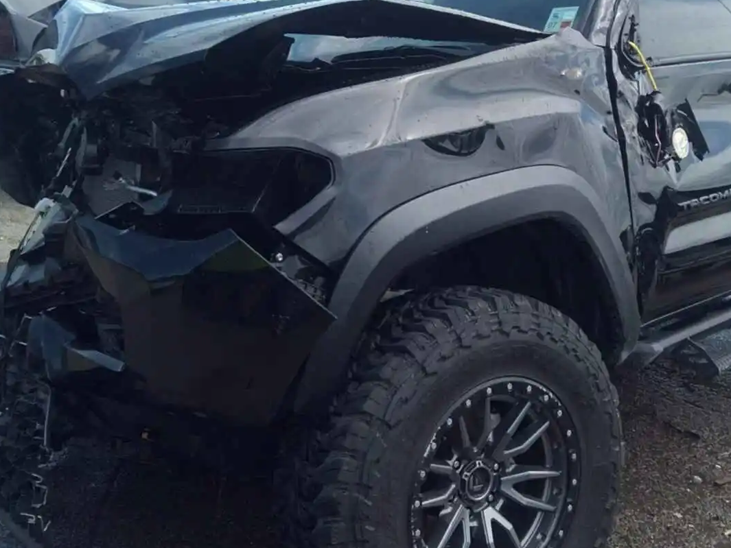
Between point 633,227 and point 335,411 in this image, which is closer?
point 335,411

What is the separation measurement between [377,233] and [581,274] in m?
0.82

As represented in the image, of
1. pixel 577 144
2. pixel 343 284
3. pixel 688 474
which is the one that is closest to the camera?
pixel 343 284

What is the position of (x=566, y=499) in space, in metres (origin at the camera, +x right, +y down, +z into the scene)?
(0.52, 0.59, 2.43)

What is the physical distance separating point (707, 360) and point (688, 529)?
0.56m

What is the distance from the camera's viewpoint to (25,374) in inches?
99.9

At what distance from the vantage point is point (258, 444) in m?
2.27

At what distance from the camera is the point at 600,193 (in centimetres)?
256

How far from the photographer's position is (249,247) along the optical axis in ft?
6.18

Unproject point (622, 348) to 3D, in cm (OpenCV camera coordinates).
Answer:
(77, 22, 275)

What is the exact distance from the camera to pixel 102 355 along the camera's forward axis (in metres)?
2.16

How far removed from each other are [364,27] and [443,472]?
3.53 feet

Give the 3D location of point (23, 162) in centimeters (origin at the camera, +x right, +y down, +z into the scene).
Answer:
(-110, -36, 311)

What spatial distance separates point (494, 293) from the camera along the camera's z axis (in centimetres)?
235

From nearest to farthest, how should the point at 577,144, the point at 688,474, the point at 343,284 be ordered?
the point at 343,284 < the point at 577,144 < the point at 688,474

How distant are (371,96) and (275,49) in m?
0.24

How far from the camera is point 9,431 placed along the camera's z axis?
2633mm

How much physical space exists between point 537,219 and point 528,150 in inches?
7.0

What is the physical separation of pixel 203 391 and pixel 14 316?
0.98m

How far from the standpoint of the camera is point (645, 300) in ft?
9.43

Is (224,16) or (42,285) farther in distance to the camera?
(42,285)

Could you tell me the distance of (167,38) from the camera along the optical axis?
6.92 feet

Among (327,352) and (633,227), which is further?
(633,227)
